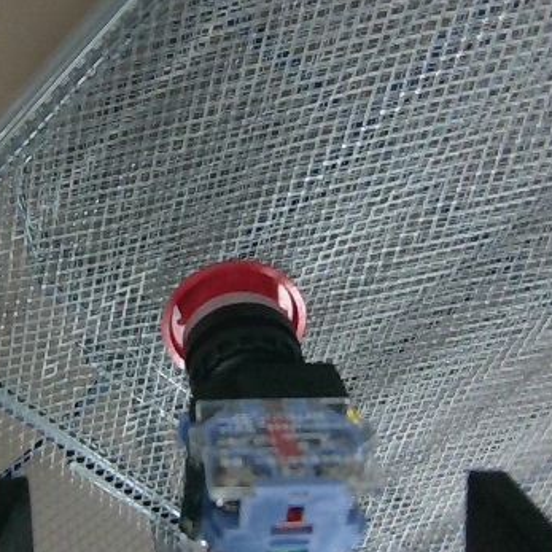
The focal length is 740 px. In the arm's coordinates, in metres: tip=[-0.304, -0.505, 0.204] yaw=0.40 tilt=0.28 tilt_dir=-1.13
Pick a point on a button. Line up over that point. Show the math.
Button: at (263, 457)
Where the gripper would land: (243, 492)
Offset right in the picture ≈ 0.004 m
Offset up in the picture ≈ 0.009 m
Picture right, in the arm's axes = (cos(yaw), sin(yaw)) = (cos(0.40), sin(0.40)) = (0.921, 0.389)
Picture up, in the arm's axes = (-sin(yaw), cos(yaw)) = (-0.389, 0.921)
Move = offset right · picture right + offset up · picture up = 0.004 · (0.921, 0.389) + 0.009 · (-0.389, 0.921) = (0.000, 0.010) m
Goal = tip + move = (-0.304, -0.505) + (0.000, 0.010) = (-0.304, -0.495) m
Distance to move = √(0.000² + 0.010²) = 0.010 m
Lined up to begin with (within 0.02 m)? 0.010 < 0.02, so yes
